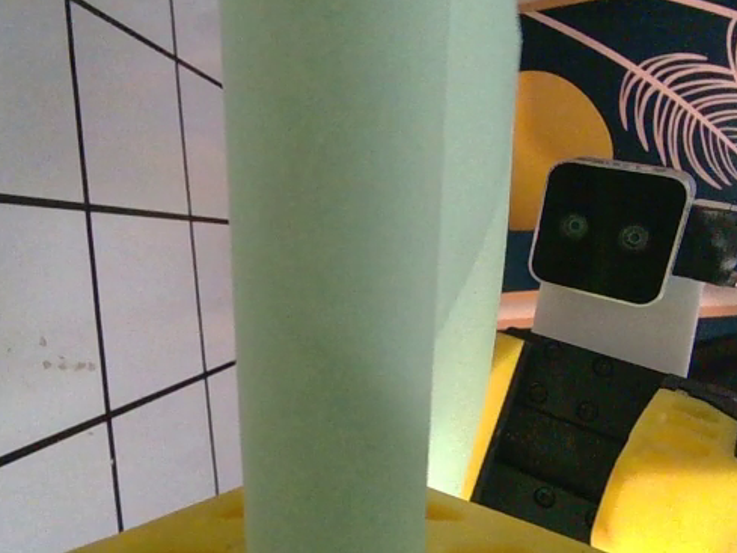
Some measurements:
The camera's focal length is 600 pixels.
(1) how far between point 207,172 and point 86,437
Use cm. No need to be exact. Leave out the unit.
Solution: 20
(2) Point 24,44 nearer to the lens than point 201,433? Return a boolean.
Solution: true
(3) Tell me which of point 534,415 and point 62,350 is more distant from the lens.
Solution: point 62,350
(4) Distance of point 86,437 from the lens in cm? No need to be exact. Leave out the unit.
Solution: 26
